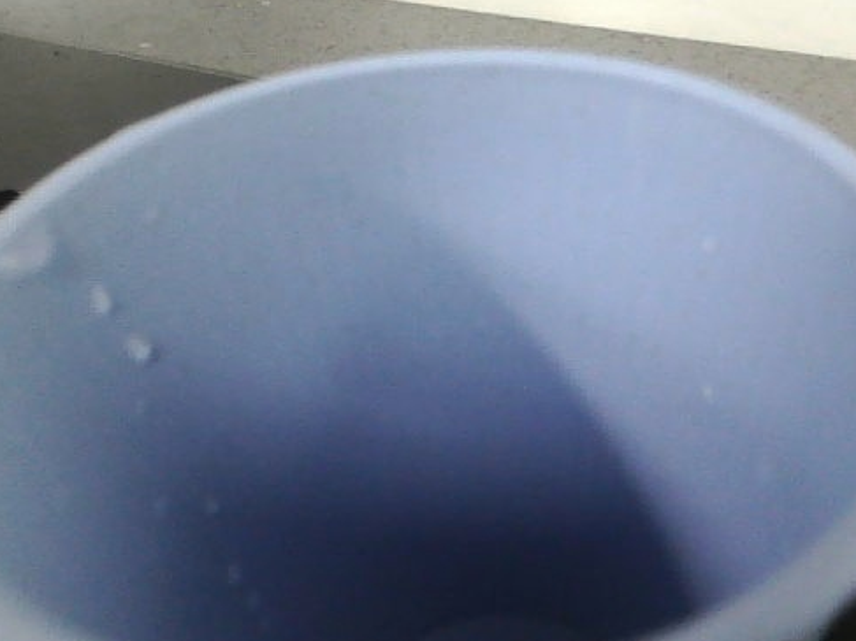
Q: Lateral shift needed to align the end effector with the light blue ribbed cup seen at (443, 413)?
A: Should be 0.009m left.
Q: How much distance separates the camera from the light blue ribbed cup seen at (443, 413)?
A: Estimated at 0.128m.
